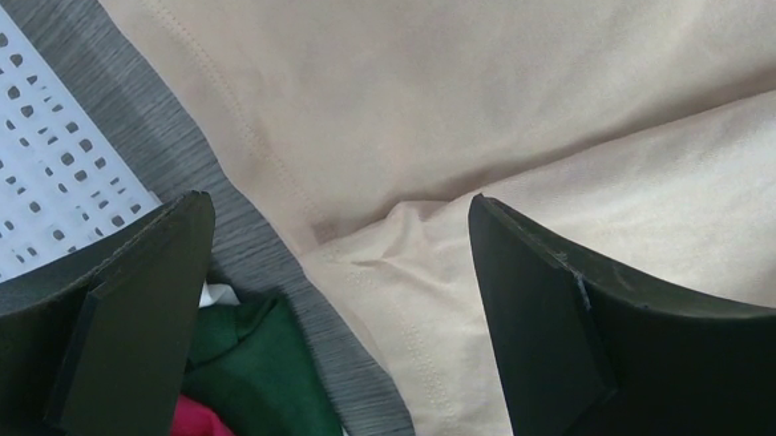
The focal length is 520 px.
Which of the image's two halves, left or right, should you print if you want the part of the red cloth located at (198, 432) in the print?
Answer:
left
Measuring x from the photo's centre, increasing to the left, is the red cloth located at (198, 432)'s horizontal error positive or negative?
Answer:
positive
